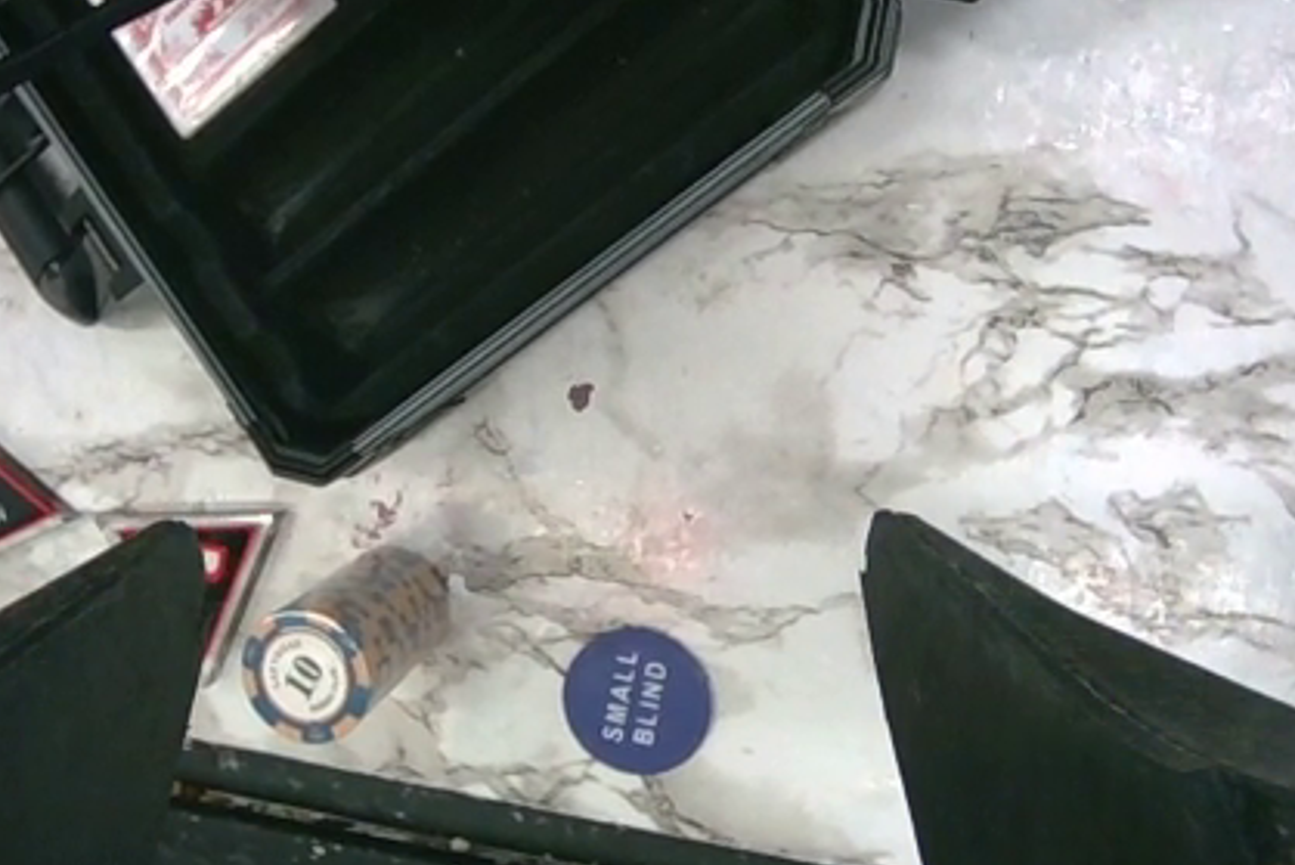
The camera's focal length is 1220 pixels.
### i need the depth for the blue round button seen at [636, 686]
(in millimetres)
Approximately 387 millimetres.

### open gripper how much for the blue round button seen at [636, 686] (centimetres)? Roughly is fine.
Approximately 5 centimetres.

